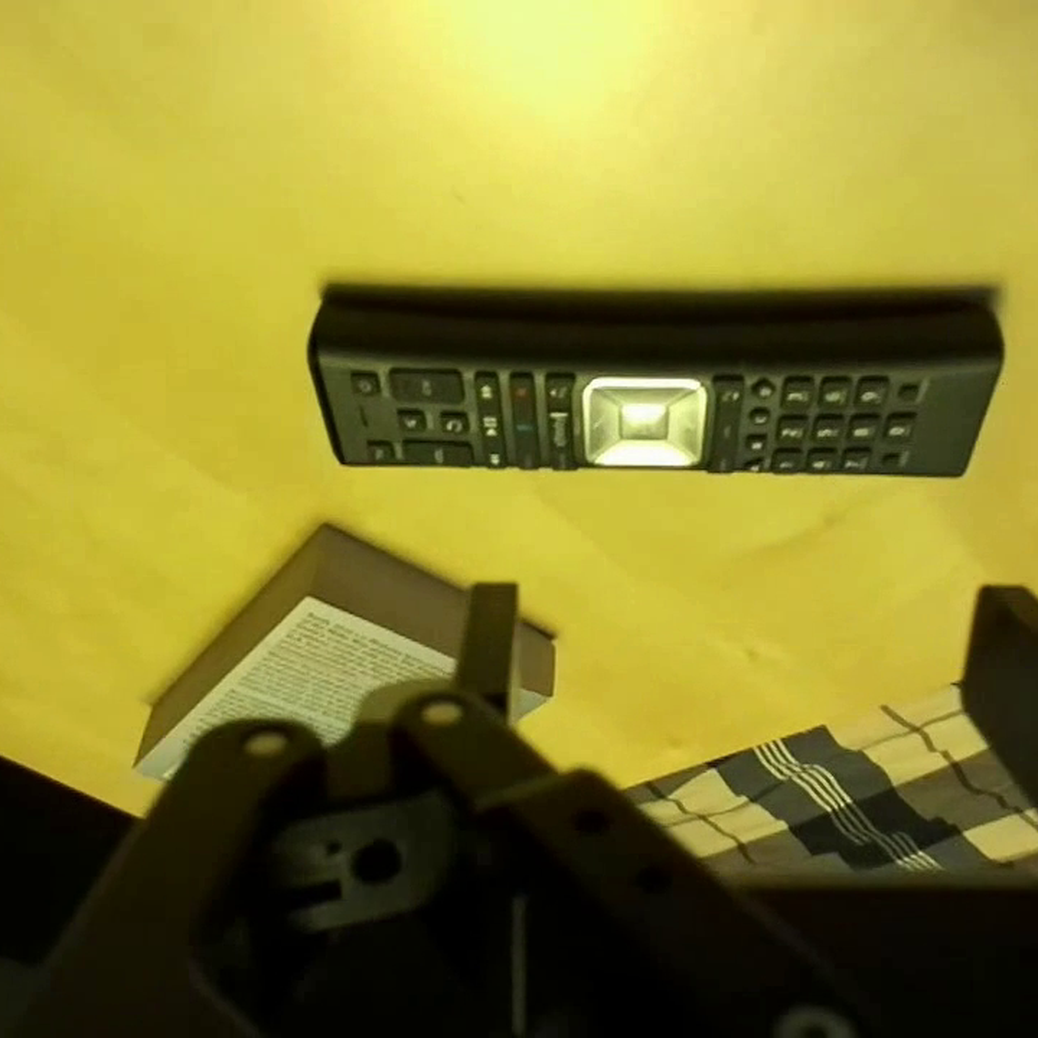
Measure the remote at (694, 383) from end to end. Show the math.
Actual span ≈ 18.2 cm
Opposite edges: (314, 381), (993, 385)
Apparent span = √((993 − 314)² + (385 − 381)²) = 679 px
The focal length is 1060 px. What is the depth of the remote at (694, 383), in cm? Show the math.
Distance from the camera = focal length × actual span ÷ apparent span = 1060 × 18.2 ÷ 679 = 28.4 cm
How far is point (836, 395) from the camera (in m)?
0.278
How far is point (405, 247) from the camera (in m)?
0.285
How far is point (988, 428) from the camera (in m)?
0.318
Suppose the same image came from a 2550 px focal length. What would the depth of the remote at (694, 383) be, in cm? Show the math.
Distance from the camera = focal length × actual span ÷ apparent span = 2550 × 18.2 ÷ 679 = 68.4 cm
